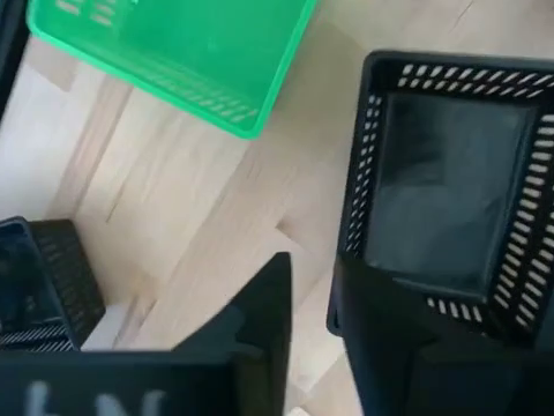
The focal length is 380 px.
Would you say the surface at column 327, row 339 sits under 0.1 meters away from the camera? No
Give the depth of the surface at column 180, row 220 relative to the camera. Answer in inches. Roughly 11.0 inches
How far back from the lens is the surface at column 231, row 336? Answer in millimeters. Roughly 59 millimeters
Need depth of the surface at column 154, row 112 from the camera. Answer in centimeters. Roughly 26.6 centimeters
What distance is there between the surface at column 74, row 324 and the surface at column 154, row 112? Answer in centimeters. Roughly 16.9 centimeters
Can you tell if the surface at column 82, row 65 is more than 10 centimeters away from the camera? Yes
